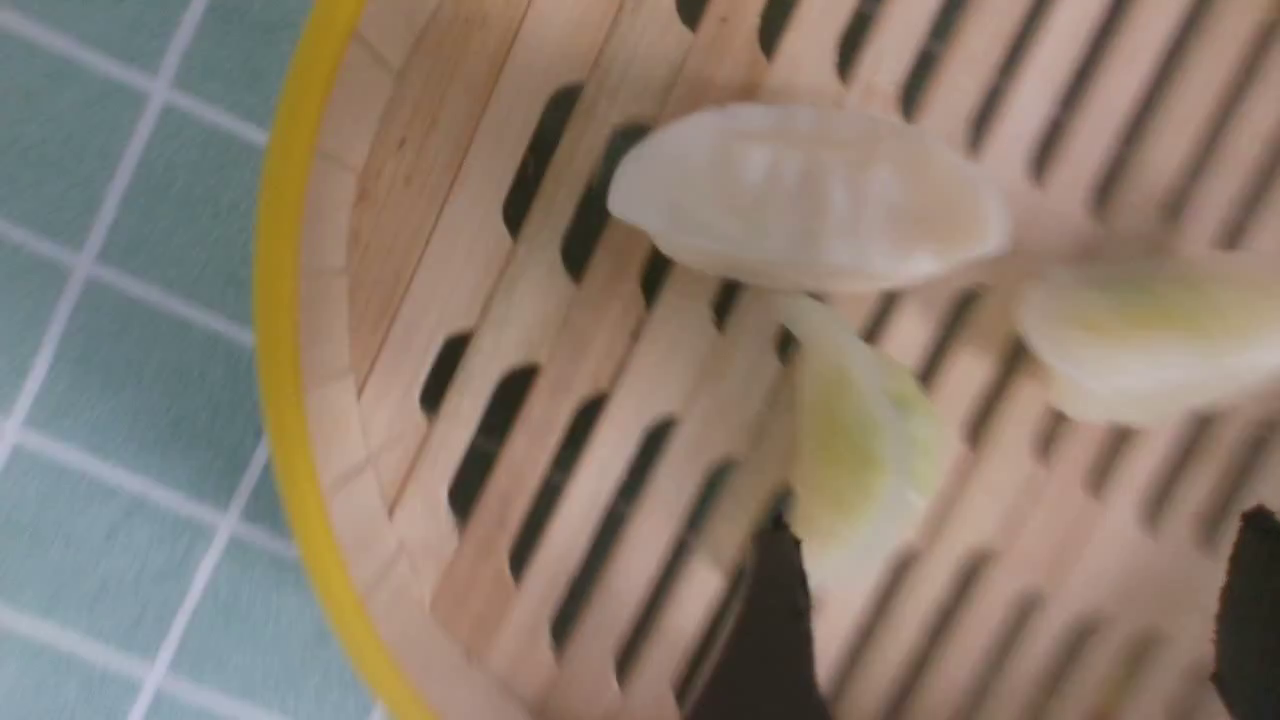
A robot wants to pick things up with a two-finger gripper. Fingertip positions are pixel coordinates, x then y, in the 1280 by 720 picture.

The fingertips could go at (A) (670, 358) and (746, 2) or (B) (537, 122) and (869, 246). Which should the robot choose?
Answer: A

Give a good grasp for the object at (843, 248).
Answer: [[617, 378], [978, 19]]

